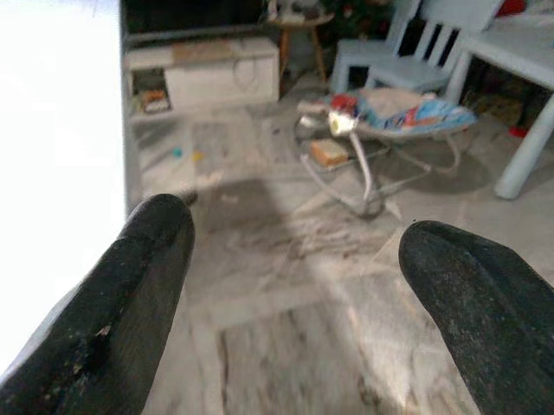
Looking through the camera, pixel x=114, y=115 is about 27.3cm away.
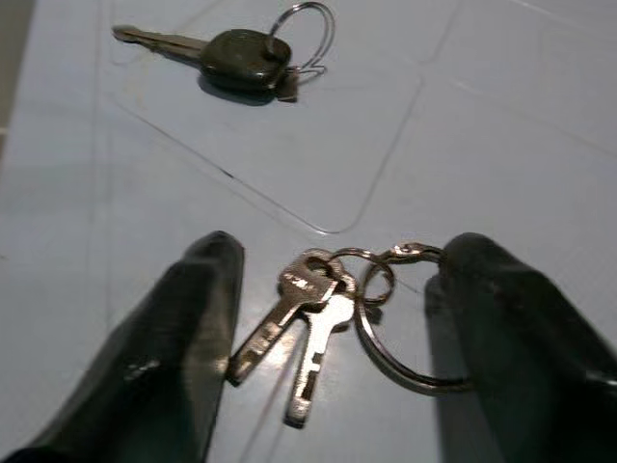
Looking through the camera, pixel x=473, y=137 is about 15.2cm away.
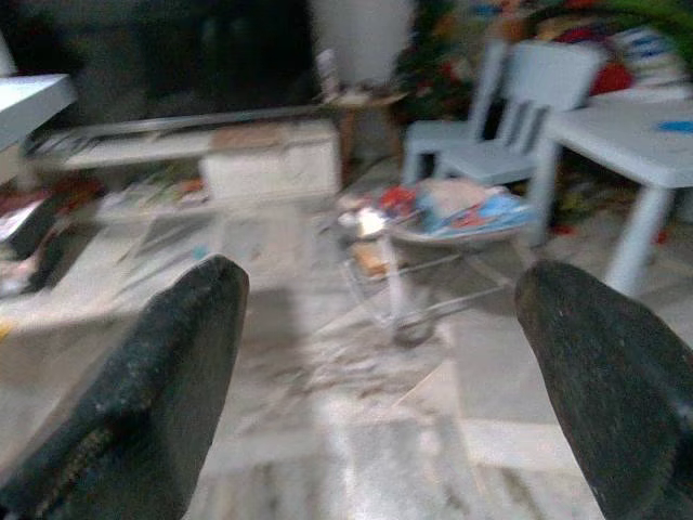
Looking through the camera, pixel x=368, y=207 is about 123.5cm away.
